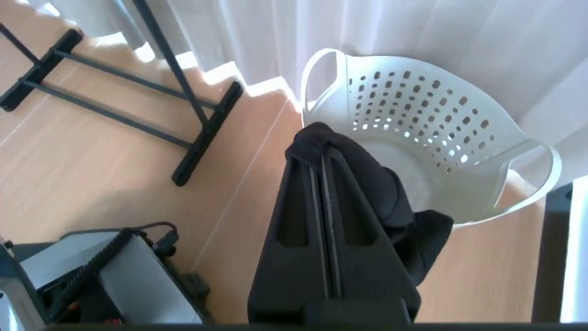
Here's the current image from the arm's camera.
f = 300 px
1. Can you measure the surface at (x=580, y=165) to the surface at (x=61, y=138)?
1501 millimetres
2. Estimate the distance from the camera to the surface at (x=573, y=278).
642 millimetres
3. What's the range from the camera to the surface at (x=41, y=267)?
586 millimetres
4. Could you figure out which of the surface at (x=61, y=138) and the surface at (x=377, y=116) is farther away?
The surface at (x=61, y=138)
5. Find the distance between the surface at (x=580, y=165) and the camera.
683 millimetres
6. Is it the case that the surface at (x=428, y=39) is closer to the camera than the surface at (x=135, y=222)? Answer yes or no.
Yes
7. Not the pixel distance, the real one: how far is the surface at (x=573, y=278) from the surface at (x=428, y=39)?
610 millimetres
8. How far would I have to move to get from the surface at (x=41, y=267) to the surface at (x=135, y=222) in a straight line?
279 millimetres
